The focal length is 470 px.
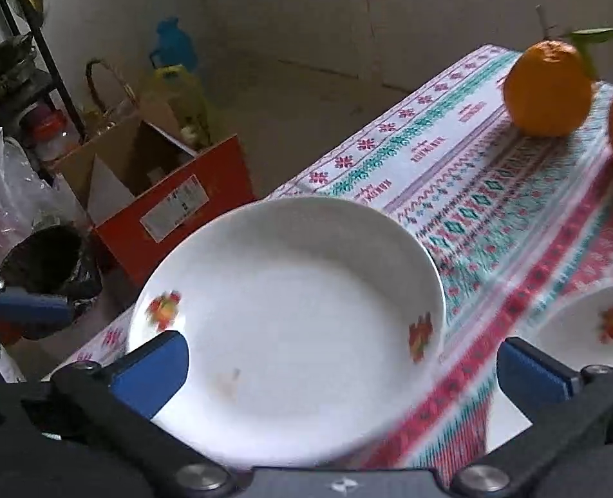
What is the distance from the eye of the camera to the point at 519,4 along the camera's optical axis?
2.865 ft

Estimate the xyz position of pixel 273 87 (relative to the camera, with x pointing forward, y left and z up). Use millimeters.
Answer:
(1659, 123, 579)

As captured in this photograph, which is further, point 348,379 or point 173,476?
point 348,379

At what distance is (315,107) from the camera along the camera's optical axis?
1506mm

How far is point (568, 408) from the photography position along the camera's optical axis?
0.075 m

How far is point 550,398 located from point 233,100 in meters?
1.671

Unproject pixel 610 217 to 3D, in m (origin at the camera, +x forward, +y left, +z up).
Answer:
(0.290, -0.214, 0.021)

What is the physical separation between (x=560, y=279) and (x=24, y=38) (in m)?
1.468

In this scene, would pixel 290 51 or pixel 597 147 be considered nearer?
pixel 597 147

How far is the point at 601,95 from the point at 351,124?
1.052 meters

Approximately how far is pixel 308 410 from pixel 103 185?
0.850m

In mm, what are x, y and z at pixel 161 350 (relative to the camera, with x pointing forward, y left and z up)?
(119, 38, -26)

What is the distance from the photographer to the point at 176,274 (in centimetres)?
29.1

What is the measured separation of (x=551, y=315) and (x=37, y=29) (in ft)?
4.400

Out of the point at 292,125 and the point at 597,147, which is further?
the point at 292,125

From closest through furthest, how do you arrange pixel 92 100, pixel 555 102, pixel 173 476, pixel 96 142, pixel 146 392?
pixel 173 476
pixel 146 392
pixel 555 102
pixel 96 142
pixel 92 100

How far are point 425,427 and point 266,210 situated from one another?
0.549 ft

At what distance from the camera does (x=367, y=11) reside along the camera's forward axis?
1.188m

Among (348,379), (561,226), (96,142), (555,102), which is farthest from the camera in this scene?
(96,142)

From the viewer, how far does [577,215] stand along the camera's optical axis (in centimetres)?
29.8

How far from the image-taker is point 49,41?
4.340 ft

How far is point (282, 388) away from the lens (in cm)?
24.5

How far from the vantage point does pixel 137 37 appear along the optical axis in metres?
1.526
